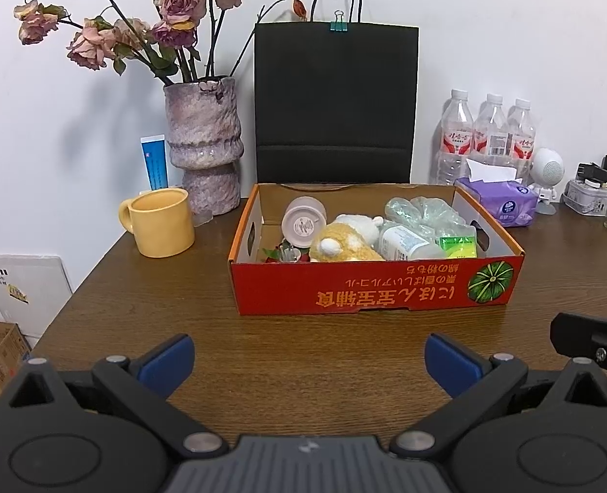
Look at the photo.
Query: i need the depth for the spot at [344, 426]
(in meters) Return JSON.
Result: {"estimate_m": 0.272}
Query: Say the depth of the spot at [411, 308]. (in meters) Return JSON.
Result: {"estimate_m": 0.397}
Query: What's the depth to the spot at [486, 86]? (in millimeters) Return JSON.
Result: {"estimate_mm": 612}
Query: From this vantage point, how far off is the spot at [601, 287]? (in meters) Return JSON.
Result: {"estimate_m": 0.412}
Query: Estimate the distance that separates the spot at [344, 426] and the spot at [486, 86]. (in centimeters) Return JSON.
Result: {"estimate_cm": 66.9}
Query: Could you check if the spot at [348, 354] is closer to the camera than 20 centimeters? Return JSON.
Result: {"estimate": false}
